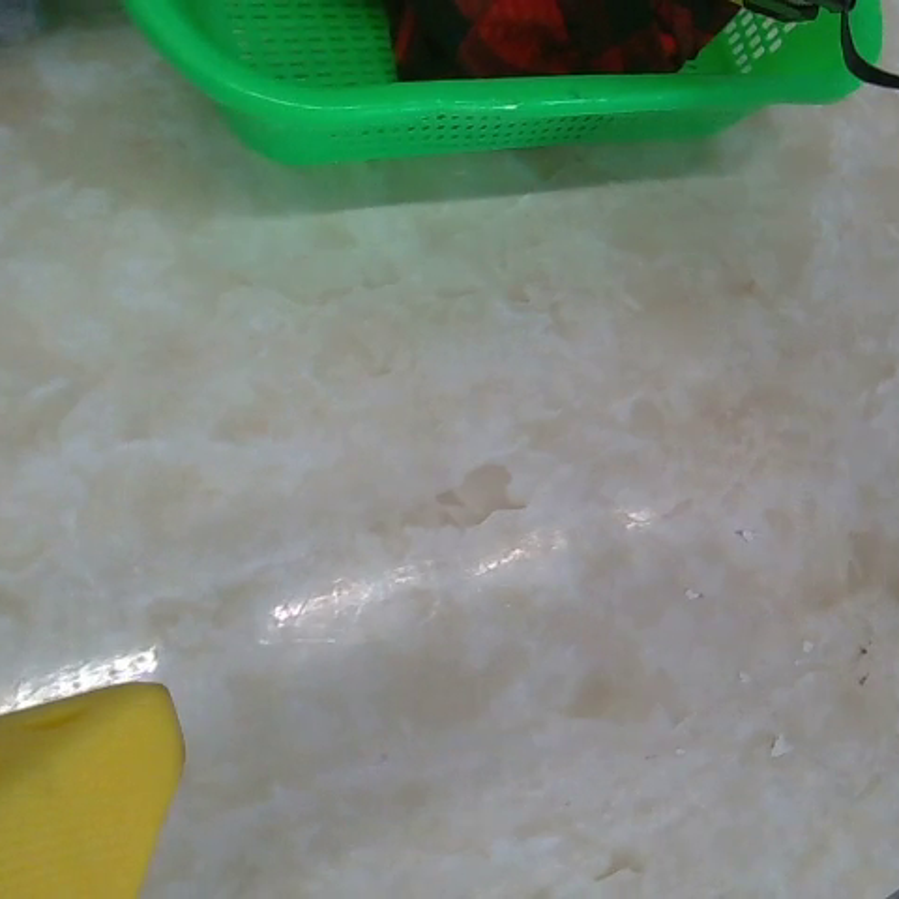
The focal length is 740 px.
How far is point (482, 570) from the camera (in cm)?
35.7
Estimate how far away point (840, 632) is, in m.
0.430
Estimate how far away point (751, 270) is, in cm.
45.8
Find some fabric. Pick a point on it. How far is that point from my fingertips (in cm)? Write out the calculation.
Where the fingertips would meet: pixel (546, 724), depth: about 9.4 cm
Fabric: pixel (446, 38), depth: about 34.5 cm
Ahead = object depth - fingertip depth = 34.5 - 9.4 = 25.1 cm
Right of the fingertips: about -4.5 cm
Down from the fingertips: about -23.1 cm
Straight-line distance = sqrt(ahead^2 + right^2 + down^2) = sqrt(25.1^2 + (-4.5)^2 + (-23.1)^2) = 34.4 cm
